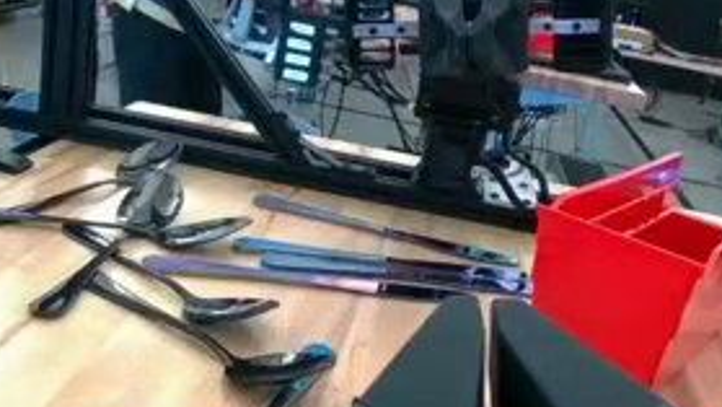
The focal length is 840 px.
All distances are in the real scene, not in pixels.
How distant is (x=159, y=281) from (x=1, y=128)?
355 millimetres

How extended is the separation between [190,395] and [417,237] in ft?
0.999

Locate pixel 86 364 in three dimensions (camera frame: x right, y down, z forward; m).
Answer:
(-0.141, 0.083, 0.445)

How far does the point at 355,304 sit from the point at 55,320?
0.614ft

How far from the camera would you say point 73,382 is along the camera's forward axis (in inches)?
16.85

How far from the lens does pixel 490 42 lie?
556 millimetres

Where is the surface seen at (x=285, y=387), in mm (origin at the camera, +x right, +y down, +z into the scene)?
(-39, 97, 453)

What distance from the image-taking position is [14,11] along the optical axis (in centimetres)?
536.3

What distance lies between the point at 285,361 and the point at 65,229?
0.749ft

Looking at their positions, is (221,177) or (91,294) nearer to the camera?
(91,294)

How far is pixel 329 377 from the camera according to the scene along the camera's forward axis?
18.56 inches

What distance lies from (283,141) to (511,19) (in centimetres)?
28.0

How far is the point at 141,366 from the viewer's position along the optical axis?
453 millimetres

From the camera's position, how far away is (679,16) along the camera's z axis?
15.562 feet

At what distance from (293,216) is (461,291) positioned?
168 mm

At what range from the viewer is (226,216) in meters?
0.677

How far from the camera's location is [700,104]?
16.335 feet

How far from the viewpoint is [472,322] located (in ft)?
0.311

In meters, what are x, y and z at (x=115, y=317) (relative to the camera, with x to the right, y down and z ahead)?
(-0.141, 0.066, 0.497)
